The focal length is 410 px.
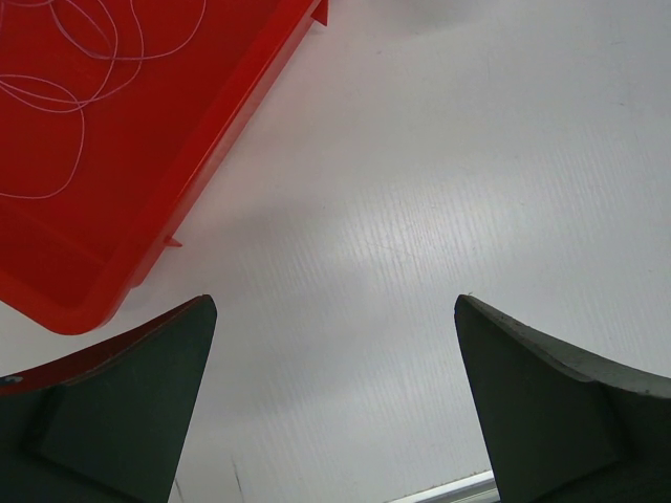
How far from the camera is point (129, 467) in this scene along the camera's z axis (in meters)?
0.092

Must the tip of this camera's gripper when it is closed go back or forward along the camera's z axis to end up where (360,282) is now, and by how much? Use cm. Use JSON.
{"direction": "forward", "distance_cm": 13.4}

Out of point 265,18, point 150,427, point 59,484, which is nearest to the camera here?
point 59,484

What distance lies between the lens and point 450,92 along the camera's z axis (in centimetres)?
28.1

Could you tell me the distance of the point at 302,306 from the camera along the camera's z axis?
0.930 feet

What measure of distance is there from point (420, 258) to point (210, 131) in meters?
0.160

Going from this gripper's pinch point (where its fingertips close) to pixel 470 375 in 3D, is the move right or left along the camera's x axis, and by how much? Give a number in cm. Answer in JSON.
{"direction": "right", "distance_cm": 5.0}

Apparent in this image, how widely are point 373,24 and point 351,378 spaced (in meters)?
0.247

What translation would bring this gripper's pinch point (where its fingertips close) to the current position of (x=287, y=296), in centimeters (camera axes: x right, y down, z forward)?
(-2.3, 0.6, 13.4)

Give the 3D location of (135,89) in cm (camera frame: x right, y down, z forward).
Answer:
(-12.4, -11.5, 27.2)

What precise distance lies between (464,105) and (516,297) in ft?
0.456

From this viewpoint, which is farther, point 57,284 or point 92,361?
point 57,284

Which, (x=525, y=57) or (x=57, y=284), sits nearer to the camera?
(x=57, y=284)

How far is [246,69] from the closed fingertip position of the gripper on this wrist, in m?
0.129

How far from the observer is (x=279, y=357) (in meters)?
0.284

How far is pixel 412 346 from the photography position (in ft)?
0.934

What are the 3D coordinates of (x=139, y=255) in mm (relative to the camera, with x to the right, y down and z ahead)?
(-90, -4, 203)

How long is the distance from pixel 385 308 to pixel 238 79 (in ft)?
0.558

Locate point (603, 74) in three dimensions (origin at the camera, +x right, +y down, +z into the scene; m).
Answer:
(0.200, -0.133, 0.280)

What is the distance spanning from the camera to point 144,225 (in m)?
0.203

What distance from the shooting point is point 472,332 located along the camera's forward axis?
0.426 feet

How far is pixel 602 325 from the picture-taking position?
0.934 feet

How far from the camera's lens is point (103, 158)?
27.3 centimetres

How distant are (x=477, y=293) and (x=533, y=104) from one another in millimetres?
139

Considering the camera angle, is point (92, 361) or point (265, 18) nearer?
point (92, 361)

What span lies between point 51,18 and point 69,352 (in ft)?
0.732

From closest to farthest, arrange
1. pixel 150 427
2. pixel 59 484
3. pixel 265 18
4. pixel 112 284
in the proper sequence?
pixel 59 484
pixel 150 427
pixel 112 284
pixel 265 18
